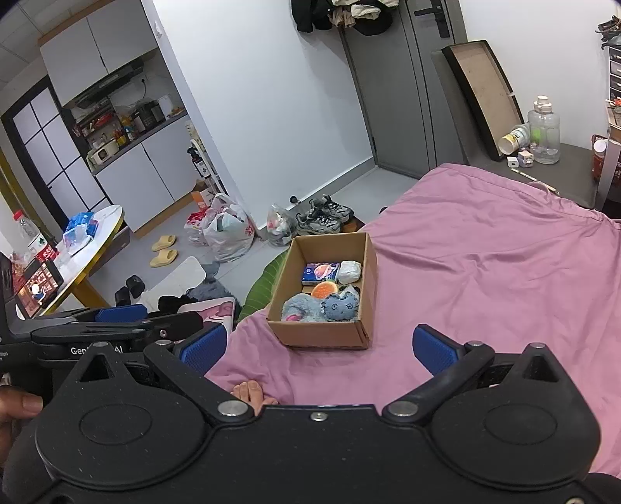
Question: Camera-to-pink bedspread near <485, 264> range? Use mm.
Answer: 500 mm.

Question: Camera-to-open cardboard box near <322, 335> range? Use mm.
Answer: 452 mm.

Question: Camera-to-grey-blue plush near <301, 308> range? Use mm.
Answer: 497 mm.

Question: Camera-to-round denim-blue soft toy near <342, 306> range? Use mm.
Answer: 459 mm.

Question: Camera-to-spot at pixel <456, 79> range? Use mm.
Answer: 725 mm.

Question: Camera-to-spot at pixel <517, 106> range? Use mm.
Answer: 860 mm.

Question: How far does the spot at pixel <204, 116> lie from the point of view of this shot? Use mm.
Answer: 1169 mm.

